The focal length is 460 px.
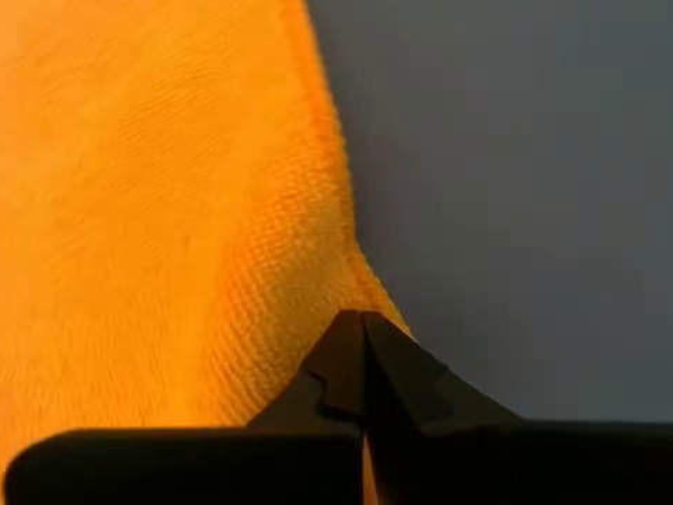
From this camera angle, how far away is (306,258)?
0.346ft

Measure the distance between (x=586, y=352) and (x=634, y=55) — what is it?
0.059 m

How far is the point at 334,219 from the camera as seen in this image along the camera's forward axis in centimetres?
10.5

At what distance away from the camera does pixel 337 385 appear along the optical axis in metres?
0.069

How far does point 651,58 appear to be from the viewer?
9.2cm

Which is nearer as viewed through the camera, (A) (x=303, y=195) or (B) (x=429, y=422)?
(B) (x=429, y=422)

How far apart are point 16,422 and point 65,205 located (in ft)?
0.193

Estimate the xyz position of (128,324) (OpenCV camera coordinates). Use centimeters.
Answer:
(-5.4, 1.9, 11.4)

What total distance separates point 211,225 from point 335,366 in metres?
0.056

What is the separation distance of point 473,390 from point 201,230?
2.97 inches

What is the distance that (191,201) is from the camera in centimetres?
11.5

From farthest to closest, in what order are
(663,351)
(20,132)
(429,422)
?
(20,132) > (663,351) > (429,422)

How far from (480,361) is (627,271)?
3.2cm

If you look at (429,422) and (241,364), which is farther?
(241,364)

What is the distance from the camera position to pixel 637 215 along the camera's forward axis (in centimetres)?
9.0

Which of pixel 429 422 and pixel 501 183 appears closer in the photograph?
pixel 429 422

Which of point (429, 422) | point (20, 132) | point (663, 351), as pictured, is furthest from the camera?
point (20, 132)

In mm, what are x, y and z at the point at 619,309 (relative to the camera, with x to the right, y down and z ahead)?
(53, 11, 89)

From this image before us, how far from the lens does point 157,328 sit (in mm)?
113

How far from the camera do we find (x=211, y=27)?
119 mm

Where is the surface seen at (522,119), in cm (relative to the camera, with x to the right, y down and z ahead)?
(3.8, -2.7, 9.6)

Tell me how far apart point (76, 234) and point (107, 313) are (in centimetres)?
2.3

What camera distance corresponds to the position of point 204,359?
0.107 metres
